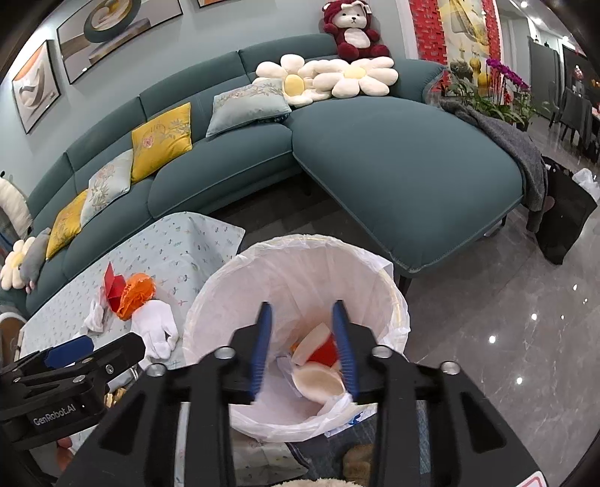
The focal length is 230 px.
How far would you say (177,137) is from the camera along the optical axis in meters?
0.958

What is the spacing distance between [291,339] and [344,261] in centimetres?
22.5

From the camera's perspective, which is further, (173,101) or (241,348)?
(173,101)

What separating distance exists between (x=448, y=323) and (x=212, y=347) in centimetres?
67.6

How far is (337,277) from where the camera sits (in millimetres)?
336

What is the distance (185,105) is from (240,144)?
0.594m

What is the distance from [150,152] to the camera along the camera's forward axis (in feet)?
3.097

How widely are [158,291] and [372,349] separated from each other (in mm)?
384

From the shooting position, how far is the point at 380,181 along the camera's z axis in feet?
1.632

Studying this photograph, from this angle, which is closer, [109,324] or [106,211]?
[109,324]

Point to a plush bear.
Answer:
(352,29)

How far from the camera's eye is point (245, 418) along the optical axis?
17.0 centimetres

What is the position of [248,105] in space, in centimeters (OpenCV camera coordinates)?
(-25.1, -69.9, 92.5)

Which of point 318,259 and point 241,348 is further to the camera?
point 318,259

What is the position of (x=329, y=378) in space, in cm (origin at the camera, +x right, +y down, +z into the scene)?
(4.2, 19.1, 31.2)

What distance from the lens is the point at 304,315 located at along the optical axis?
0.422 meters

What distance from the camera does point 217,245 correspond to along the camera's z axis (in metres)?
0.555

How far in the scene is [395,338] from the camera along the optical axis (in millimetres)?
195
